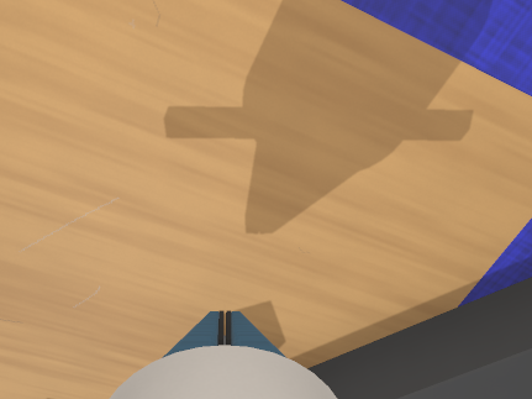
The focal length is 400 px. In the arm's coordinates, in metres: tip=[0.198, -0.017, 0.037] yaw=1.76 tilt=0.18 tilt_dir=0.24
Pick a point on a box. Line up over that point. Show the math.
Box: at (505, 387)
Spot straight below the gripper: (224, 269)
Gap right in the image ~ 0.121 m
Gap up in the image ~ -0.037 m
Image right, in the arm's axes = (cos(yaw), sin(yaw)) = (cos(1.76), sin(1.76)) = (-0.188, 0.982)
Image up, in the arm's axes = (-sin(yaw), cos(yaw)) = (-0.982, -0.188)
Move = gap right * image right + gap up * image up = 0.121 * (-0.188, 0.982) + (-0.037) * (-0.982, -0.188) = (0.014, 0.126) m
Target = tip + move = (0.198, -0.017) + (0.014, 0.126) = (0.212, 0.109) m
Length of the move = sqrt(0.014**2 + 0.126**2) = 0.127 m
Already lined up (within 0.02 m)? 0.127 >= 0.02, so no
